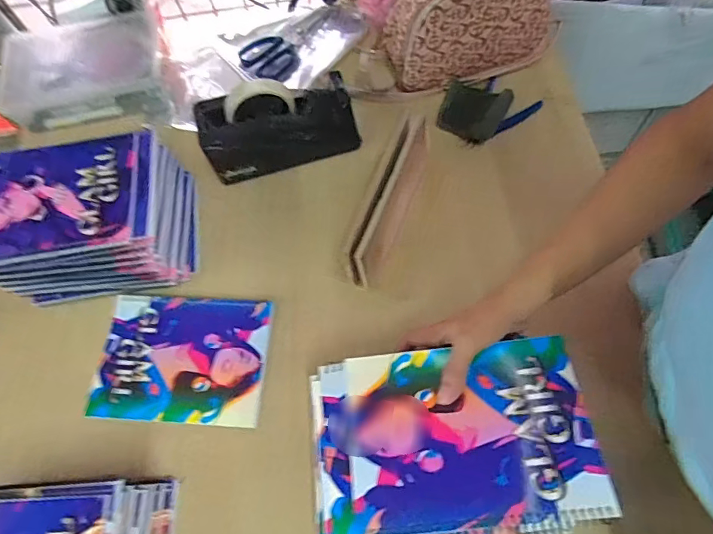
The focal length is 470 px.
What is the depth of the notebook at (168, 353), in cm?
54.3
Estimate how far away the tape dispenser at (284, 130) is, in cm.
61.2
